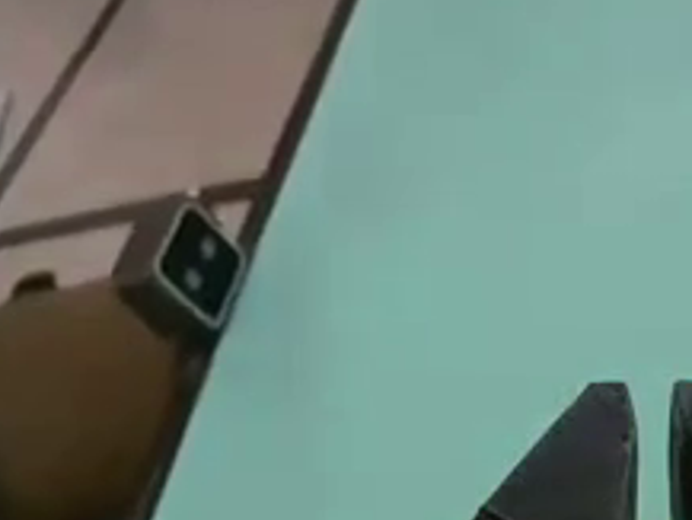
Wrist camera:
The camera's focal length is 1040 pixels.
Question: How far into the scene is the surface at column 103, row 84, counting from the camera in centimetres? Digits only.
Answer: 224.6

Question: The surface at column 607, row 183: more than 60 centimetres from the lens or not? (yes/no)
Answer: no

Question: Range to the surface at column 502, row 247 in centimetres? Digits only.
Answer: 35.9

